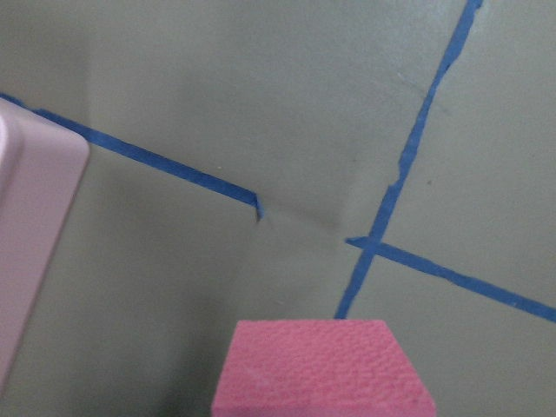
[request] What's the camera depth reading for pixel column 127, row 218? Answer in centimetres. Answer in JSON.
[reply] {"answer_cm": 29.1}
[request] Give me the depth of pixel column 32, row 51. Answer in centimetres. Answer in JSON.
[reply] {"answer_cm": 28.2}
[request] Please verify whether the lens is less than 10cm from pixel column 426, row 24. Answer in JSON.
[reply] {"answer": false}
[request] Tell me how far into the scene pixel column 487, row 153 sits, measured from the camera. Answer in centimetres. Answer in JSON.
[reply] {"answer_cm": 27.8}
[request] Estimate how far from the lens pixel column 501, row 29 is. Answer in centimetres. Answer in JSON.
[reply] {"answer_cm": 27.0}
[request] Let me know whether pixel column 209, row 102 is farther from the camera than 20cm. Answer in JSON.
[reply] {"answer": true}
[request] What's the camera's distance to pixel column 460, row 25? Answer in centimetres. Answer in JSON.
[reply] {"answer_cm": 27.1}
